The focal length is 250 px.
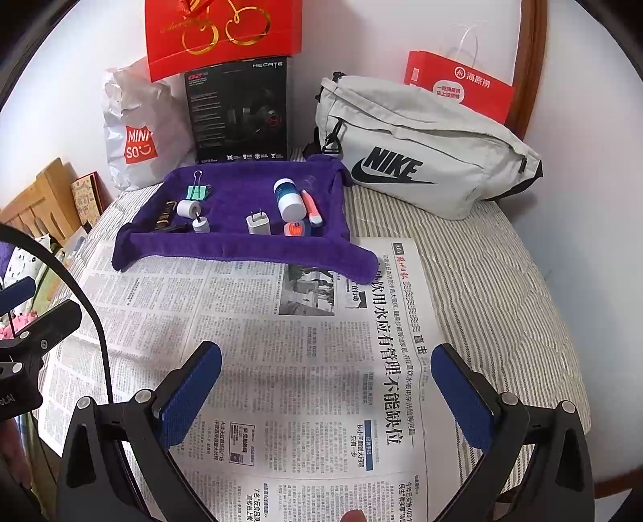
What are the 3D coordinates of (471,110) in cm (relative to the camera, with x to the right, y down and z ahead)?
(25.0, -28.2, 30.5)

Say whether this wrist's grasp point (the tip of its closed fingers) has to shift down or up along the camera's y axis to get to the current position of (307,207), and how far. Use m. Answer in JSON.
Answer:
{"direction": "up", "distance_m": 0.133}

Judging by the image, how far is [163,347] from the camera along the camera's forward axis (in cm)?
21.7

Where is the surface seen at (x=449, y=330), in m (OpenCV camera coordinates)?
(0.141, 0.066, 0.253)

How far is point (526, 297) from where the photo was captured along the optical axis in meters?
0.29

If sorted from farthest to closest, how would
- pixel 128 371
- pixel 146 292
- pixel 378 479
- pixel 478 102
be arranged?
pixel 478 102 → pixel 146 292 → pixel 128 371 → pixel 378 479

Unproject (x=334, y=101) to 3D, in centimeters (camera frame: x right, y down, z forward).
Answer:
(1.2, -29.0, 34.6)

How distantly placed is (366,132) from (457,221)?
0.724ft

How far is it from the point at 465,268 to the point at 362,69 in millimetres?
464

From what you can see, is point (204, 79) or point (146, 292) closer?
point (146, 292)

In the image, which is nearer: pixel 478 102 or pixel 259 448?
pixel 259 448

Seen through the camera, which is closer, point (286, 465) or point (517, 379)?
point (286, 465)

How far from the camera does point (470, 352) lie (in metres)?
0.23

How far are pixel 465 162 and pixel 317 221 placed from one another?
24.8 centimetres

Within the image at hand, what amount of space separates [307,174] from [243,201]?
0.12 meters

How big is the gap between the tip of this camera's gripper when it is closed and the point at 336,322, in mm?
128

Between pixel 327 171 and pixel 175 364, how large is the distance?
14.54 inches

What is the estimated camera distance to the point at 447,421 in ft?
0.61

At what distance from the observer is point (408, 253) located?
315mm

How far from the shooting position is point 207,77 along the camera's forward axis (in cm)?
31.9

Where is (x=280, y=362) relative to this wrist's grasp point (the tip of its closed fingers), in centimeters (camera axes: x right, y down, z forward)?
(-4.5, 4.9, 9.2)

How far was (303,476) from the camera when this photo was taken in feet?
0.51

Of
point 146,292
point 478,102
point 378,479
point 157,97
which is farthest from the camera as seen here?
point 478,102

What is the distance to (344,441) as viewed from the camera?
178mm

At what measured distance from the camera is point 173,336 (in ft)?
0.75

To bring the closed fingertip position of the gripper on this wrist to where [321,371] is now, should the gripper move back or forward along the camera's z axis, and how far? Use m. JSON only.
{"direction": "forward", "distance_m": 0.087}

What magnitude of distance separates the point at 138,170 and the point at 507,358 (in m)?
0.72
